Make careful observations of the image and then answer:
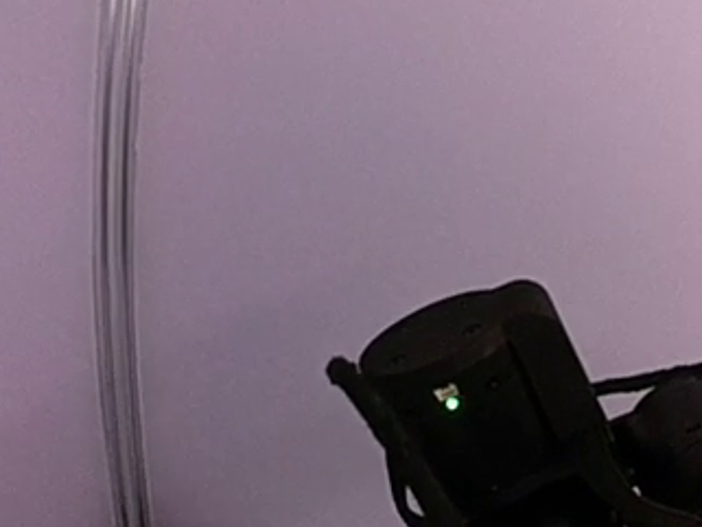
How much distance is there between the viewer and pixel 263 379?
27.62 inches

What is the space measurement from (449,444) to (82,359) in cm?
58.5

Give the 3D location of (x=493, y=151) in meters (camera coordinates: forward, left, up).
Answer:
(0.565, -0.109, 0.087)

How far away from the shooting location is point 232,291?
2.272 feet

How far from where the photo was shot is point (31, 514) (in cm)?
67.9

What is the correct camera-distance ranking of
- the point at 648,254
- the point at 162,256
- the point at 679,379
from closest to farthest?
1. the point at 679,379
2. the point at 648,254
3. the point at 162,256

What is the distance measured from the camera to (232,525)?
0.767 m

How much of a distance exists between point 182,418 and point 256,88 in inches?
13.64

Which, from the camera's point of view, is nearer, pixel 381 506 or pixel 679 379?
pixel 679 379

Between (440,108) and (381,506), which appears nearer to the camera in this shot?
(440,108)

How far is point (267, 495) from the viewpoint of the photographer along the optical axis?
735 millimetres

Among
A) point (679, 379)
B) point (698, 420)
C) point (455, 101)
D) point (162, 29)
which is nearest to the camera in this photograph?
point (698, 420)

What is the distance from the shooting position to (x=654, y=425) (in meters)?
0.262

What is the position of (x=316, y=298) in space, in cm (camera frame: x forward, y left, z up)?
(65.8, 3.1, -3.1)

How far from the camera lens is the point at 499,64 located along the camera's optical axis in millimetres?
548

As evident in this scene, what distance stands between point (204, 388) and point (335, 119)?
0.993 ft

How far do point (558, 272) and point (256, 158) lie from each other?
0.278 meters

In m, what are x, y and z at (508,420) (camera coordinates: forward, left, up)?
(0.234, -0.051, -0.051)

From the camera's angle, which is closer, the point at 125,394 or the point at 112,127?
the point at 112,127

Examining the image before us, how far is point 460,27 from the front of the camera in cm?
55.4

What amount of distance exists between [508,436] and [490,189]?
1.183ft

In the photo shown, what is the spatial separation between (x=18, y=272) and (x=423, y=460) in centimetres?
51.0

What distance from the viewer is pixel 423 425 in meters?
0.233
